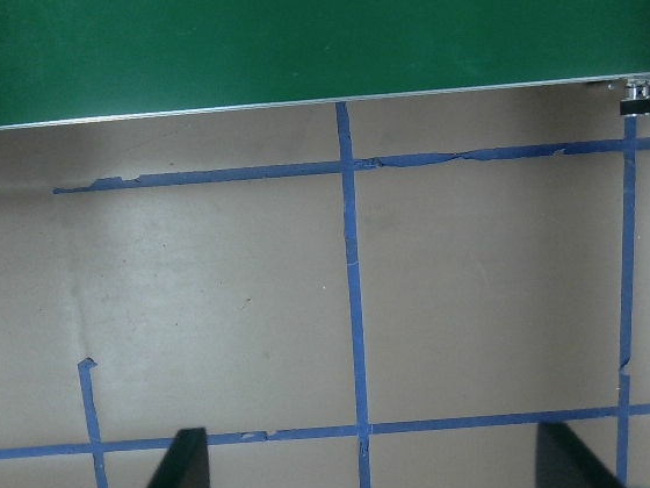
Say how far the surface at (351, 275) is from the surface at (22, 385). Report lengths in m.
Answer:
0.318 meters
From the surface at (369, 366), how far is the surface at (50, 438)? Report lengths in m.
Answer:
0.306 meters
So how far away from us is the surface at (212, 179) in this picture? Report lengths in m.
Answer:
0.462 meters
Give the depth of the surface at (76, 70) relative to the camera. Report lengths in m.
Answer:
0.373 meters
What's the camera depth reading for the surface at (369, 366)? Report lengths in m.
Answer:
0.491 meters
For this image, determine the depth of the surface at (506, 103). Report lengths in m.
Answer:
0.450 meters
